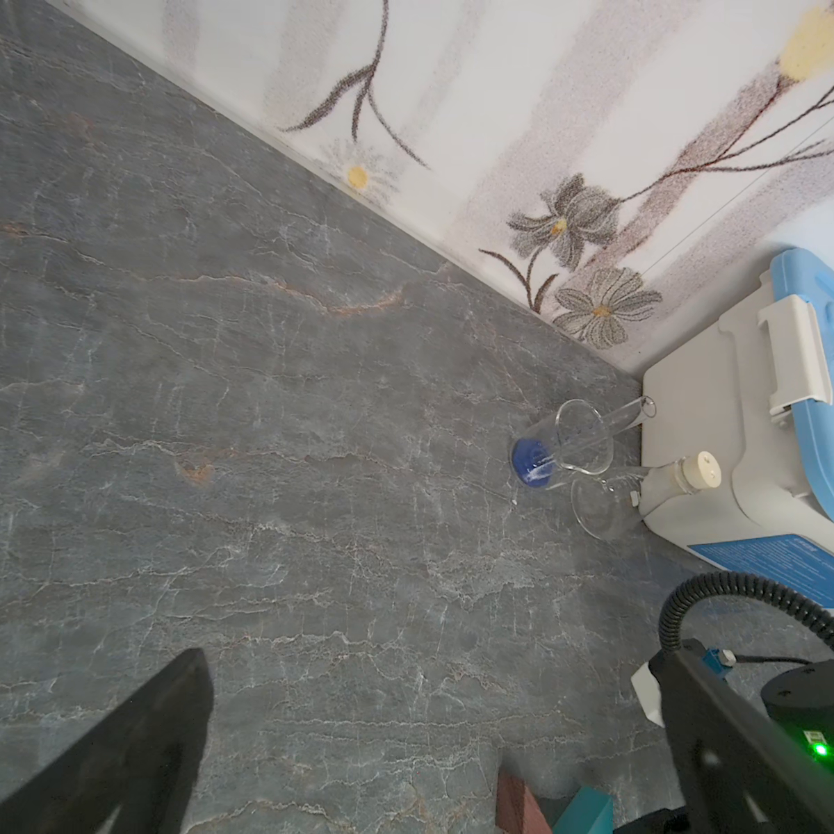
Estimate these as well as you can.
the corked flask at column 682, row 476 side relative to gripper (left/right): right
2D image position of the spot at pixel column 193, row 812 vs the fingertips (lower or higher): lower
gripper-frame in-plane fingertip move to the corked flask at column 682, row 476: 19.0 cm to the right and 11.0 cm down
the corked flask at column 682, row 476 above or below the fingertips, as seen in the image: above
